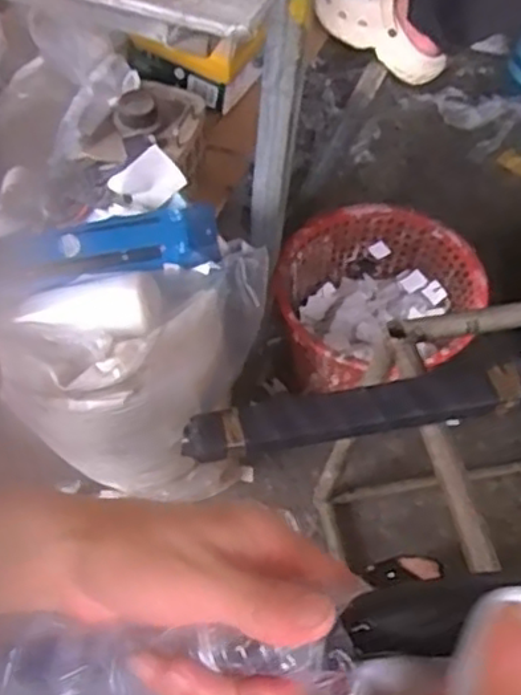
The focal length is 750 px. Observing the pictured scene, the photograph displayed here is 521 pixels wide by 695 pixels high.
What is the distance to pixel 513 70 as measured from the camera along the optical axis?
62.73 inches

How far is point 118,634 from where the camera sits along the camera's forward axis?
0.943 ft

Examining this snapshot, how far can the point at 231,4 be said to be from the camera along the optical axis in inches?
20.70

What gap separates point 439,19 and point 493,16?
0.079 meters

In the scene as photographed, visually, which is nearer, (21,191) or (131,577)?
(131,577)

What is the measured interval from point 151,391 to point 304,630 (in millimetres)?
632

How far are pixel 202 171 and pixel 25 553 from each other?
3.725 feet

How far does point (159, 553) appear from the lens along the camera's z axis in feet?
0.889

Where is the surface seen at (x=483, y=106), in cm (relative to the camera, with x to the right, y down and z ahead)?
(42.2, -46.2, 162.8)

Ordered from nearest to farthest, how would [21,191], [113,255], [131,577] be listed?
1. [131,577]
2. [113,255]
3. [21,191]

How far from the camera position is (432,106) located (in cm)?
164.7

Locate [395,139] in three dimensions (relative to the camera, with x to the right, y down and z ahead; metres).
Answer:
(0.262, -0.414, 1.659)

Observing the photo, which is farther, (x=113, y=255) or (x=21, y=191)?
(x=21, y=191)

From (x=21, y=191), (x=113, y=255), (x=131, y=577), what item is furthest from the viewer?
(x=21, y=191)

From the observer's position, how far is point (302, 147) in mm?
1600

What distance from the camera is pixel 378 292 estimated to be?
3.964ft

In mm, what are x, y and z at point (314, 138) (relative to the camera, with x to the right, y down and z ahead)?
(96, -411, 1604)

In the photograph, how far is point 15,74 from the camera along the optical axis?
1238mm

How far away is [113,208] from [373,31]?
69.1 cm

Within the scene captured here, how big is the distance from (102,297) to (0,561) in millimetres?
572

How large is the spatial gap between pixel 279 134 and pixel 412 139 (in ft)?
2.667

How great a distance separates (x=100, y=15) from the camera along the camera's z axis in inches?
22.09
